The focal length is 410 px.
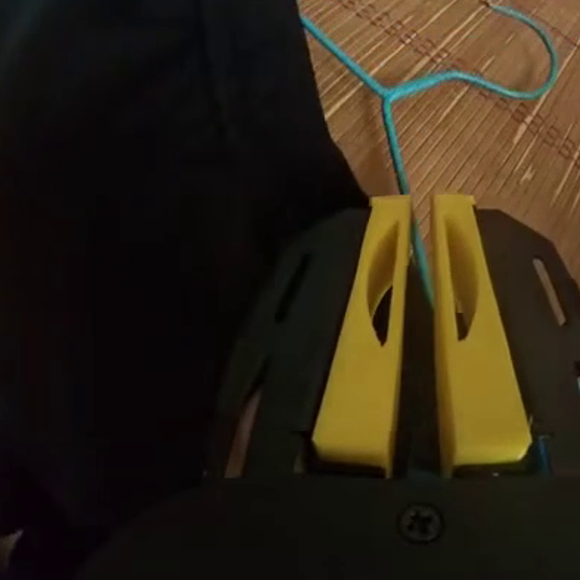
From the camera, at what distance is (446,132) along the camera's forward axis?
0.768 ft

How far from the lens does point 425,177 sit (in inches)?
9.02

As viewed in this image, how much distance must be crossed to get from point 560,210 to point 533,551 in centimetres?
23.9

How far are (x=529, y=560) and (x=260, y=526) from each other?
3.5 centimetres

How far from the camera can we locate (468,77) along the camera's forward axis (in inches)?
9.40

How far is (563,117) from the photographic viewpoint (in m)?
0.229

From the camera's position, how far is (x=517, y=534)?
4.5 cm

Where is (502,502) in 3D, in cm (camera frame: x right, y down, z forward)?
(2.6, 3.0, 4.8)

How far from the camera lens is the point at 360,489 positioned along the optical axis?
0.182ft

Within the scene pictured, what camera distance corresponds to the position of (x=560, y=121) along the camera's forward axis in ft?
0.750

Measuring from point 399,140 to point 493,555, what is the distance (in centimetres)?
23.4

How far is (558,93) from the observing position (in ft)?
0.763

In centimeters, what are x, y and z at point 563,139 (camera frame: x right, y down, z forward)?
(18.4, -10.0, 22.6)

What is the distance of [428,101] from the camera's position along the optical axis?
239 millimetres

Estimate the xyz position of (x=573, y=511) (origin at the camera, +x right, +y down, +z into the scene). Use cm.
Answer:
(3.5, 3.3, 4.4)
